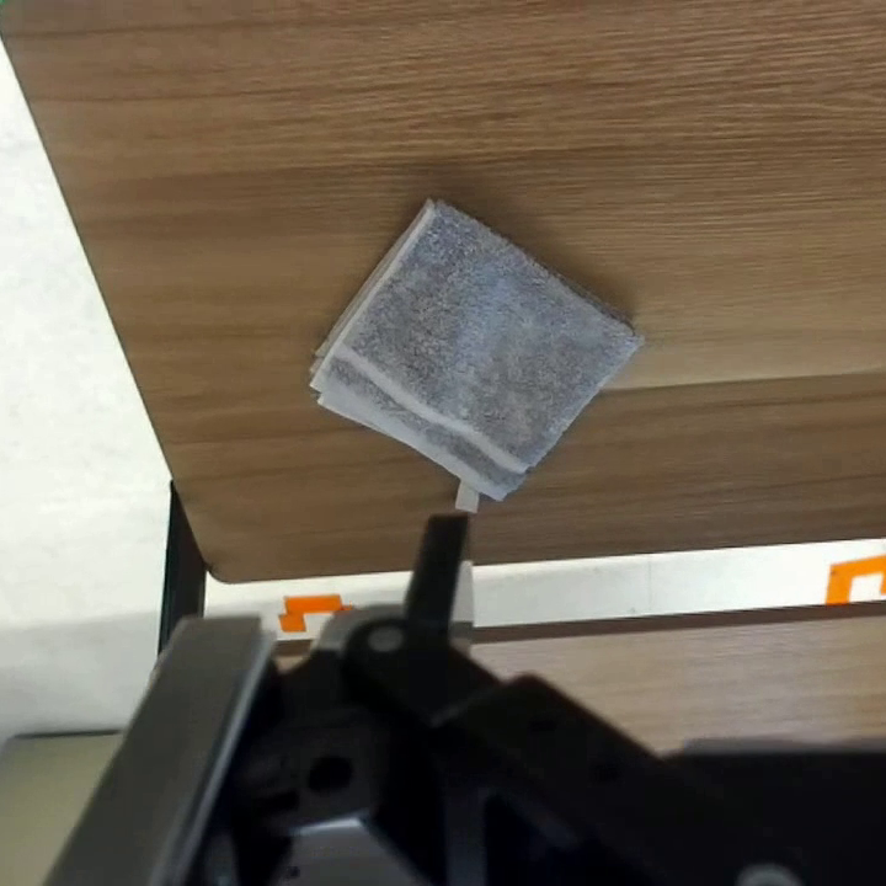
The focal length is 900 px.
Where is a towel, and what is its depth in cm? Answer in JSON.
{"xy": [480, 351], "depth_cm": 58.4}
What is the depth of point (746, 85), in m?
0.523
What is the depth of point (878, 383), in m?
0.636
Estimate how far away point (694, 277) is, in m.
0.591
